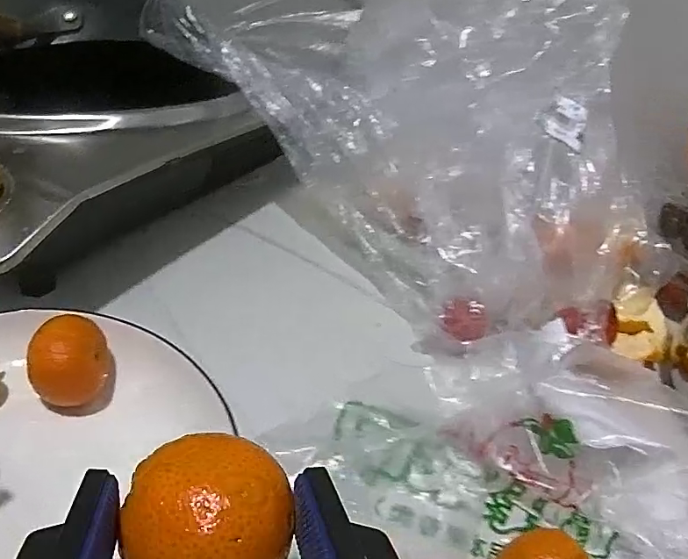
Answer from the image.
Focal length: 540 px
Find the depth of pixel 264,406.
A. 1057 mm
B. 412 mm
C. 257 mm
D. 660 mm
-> C.
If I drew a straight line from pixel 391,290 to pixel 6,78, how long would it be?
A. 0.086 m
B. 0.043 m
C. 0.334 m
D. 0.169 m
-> C.
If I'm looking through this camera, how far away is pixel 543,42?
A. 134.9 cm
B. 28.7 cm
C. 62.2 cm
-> B.
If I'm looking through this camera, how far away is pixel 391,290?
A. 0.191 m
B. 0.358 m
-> B.
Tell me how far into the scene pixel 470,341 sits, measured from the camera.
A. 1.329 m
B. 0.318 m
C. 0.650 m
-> B.
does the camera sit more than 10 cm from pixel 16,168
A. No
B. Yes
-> B.
